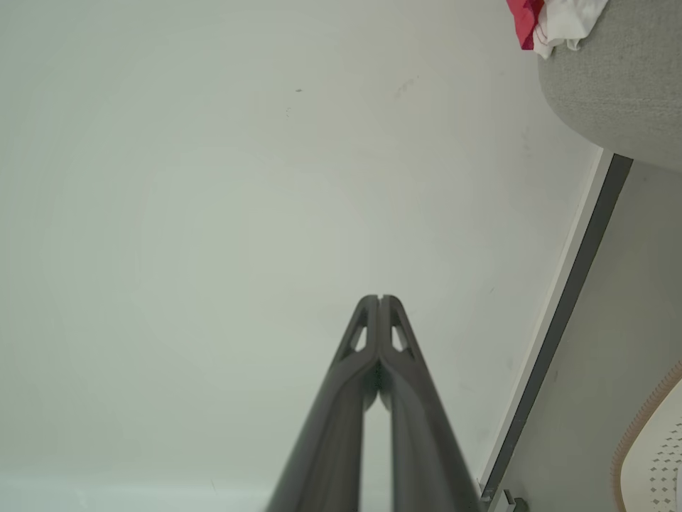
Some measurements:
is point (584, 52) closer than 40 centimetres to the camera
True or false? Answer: True.
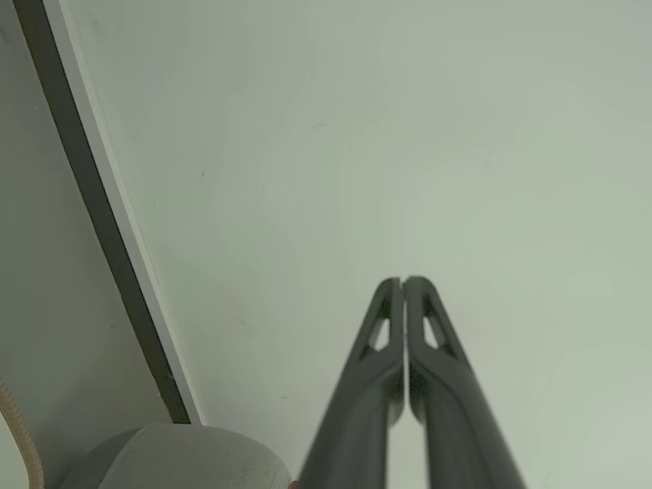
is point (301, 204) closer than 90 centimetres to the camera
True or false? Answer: True.
